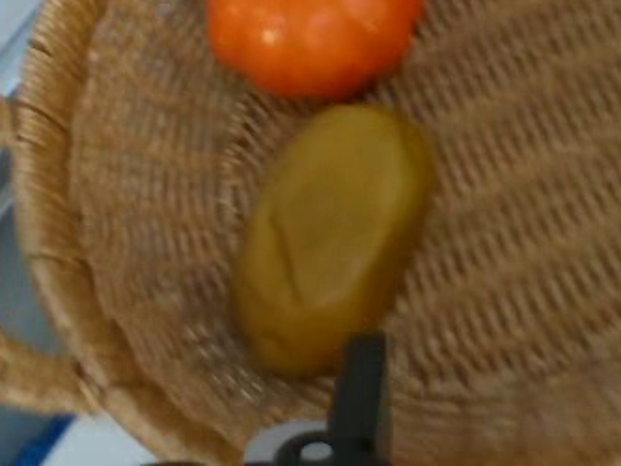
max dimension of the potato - 89 millimeters
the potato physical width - 50 millimeters
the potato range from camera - 344 millimeters
